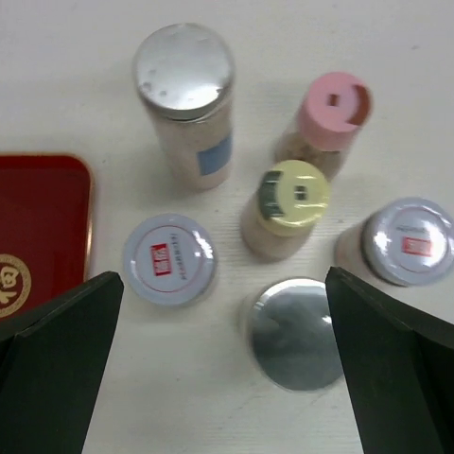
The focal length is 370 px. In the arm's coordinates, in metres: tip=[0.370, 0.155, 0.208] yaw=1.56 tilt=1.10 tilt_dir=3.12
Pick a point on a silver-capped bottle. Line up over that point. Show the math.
Silver-capped bottle: at (183, 61)
Going straight down, the gripper lands at: (229, 299)
Gap right in the picture ≈ -0.022 m
Gap up in the picture ≈ 0.127 m
Picture right, in the arm's axes = (cos(yaw), sin(yaw)) = (cos(1.56), sin(1.56)) = (0.011, 1.000)
Picture up, in the arm's axes = (-sin(yaw), cos(yaw)) = (-1.000, 0.011)
Move = gap right * picture right + gap up * picture up = -0.022 * (0.011, 1.000) + 0.127 * (-1.000, 0.011) = (-0.127, -0.021) m
New position = tip + move = (0.370, 0.155) + (-0.127, -0.021) = (0.243, 0.134) m
Distance to move = sqrt((-0.127)^2 + (-0.021)^2) = 0.129 m
Lined up already (within 0.02 m)? 0.129 >= 0.02, so no
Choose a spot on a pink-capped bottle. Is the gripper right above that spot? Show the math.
Pink-capped bottle: at (335, 108)
Going straight down, the gripper lands at: (229, 299)
Gap right in the picture ≈ 0.076 m
Gap up in the picture ≈ 0.123 m
Picture right, in the arm's axes = (cos(yaw), sin(yaw)) = (cos(1.56), sin(1.56)) = (0.011, 1.000)
Picture up, in the arm's axes = (-sin(yaw), cos(yaw)) = (-1.000, 0.011)
Move = gap right * picture right + gap up * picture up = 0.076 * (0.011, 1.000) + 0.123 * (-1.000, 0.011) = (-0.122, 0.077) m
New position = tip + move = (0.370, 0.155) + (-0.122, 0.077) = (0.248, 0.232) m
Distance to move = sqrt((-0.122)^2 + 0.077^2) = 0.144 m
Lined up (within 0.02 m)? 0.144 >= 0.02, so no
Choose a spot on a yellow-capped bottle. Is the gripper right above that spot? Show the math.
Yellow-capped bottle: at (288, 202)
Going straight down, the gripper lands at: (229, 299)
Gap right in the picture ≈ 0.040 m
Gap up in the picture ≈ 0.055 m
Picture right, in the arm's axes = (cos(yaw), sin(yaw)) = (cos(1.56), sin(1.56)) = (0.011, 1.000)
Picture up, in the arm's axes = (-sin(yaw), cos(yaw)) = (-1.000, 0.011)
Move = gap right * picture right + gap up * picture up = 0.040 * (0.011, 1.000) + 0.055 * (-1.000, 0.011) = (-0.055, 0.041) m
New position = tip + move = (0.370, 0.155) + (-0.055, 0.041) = (0.315, 0.196) m
Distance to move = sqrt((-0.055)^2 + 0.041^2) = 0.069 m
Lined up (within 0.02 m)? 0.069 >= 0.02, so no
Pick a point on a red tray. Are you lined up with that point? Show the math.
Red tray: at (11, 213)
Going straight down, the gripper lands at: (229, 299)
Gap right in the picture ≈ -0.202 m
Gap up in the picture ≈ 0.081 m
Picture right, in the arm's axes = (cos(yaw), sin(yaw)) = (cos(1.56), sin(1.56)) = (0.011, 1.000)
Picture up, in the arm's axes = (-sin(yaw), cos(yaw)) = (-1.000, 0.011)
Move = gap right * picture right + gap up * picture up = -0.202 * (0.011, 1.000) + 0.081 * (-1.000, 0.011) = (-0.083, -0.201) m
New position = tip + move = (0.370, 0.155) + (-0.083, -0.201) = (0.287, -0.046) m
Distance to move = sqrt((-0.083)^2 + (-0.201)^2) = 0.217 m
Lined up (within 0.02 m)? 0.217 >= 0.02, so no
